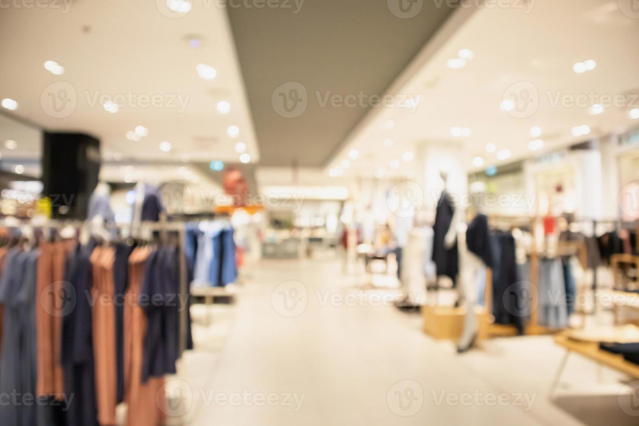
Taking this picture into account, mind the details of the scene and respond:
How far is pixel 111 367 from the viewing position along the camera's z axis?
7.59ft

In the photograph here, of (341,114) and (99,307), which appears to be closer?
(99,307)

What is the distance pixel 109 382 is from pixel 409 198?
7.88 m

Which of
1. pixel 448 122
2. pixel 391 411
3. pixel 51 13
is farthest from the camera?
pixel 448 122

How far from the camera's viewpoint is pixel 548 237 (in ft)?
19.2

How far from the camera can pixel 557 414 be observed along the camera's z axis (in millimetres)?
2750

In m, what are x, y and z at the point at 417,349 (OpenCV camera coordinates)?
(1.17, 1.64, 4.23)

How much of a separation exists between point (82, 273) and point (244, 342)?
8.43 feet

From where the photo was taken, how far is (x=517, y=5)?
309 centimetres

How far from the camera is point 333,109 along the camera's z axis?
22.9ft

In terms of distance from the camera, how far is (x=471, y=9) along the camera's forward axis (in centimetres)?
323

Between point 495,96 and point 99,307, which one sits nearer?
point 99,307

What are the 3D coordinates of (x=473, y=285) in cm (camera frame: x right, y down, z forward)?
(183, 87, 420)

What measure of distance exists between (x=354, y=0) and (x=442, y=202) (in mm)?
2478

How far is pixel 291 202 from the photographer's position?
20297 millimetres

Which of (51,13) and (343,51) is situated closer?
(51,13)

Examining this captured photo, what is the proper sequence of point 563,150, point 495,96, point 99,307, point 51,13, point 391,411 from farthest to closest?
point 563,150
point 495,96
point 51,13
point 391,411
point 99,307

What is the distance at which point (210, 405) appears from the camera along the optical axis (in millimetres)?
2893

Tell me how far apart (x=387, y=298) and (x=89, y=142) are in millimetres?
7435

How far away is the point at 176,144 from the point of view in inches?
364

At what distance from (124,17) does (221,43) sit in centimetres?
95

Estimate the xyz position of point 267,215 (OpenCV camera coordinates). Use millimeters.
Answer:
(-3130, 143, 21047)

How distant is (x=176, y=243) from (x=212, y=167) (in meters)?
11.9
